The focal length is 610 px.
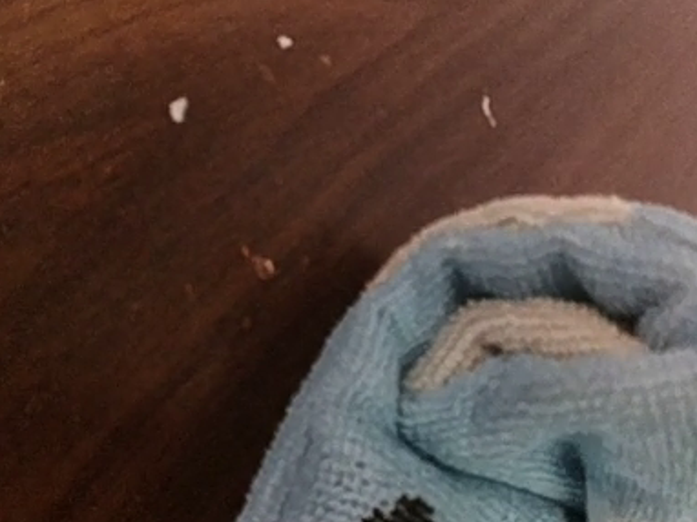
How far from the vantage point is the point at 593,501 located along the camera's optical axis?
0.082 meters

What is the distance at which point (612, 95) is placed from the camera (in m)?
0.157

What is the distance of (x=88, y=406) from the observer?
0.240ft

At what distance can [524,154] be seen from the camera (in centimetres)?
13.0

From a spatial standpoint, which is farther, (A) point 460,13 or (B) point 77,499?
(A) point 460,13

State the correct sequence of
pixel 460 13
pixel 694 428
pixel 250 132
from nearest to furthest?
pixel 694 428, pixel 250 132, pixel 460 13

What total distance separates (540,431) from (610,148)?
0.354 ft

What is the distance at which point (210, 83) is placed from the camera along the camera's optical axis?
86mm

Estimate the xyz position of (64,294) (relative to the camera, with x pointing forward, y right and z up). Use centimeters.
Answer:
(7.2, -3.6, -0.3)

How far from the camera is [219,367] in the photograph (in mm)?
85

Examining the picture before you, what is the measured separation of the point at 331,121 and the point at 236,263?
0.029m

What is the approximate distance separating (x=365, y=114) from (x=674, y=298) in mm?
58

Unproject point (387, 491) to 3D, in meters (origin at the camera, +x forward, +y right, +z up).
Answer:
(0.074, 0.004, -0.029)

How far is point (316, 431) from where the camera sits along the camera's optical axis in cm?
7.7

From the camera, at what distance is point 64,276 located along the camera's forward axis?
72 mm

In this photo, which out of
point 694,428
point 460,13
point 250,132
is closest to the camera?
point 694,428

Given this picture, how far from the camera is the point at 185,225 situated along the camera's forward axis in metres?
0.083

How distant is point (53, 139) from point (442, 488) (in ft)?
0.227

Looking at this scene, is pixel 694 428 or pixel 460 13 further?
pixel 460 13

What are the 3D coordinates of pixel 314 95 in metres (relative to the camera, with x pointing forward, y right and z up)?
(0.097, -0.006, 0.026)

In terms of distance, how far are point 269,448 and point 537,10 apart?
0.115 meters
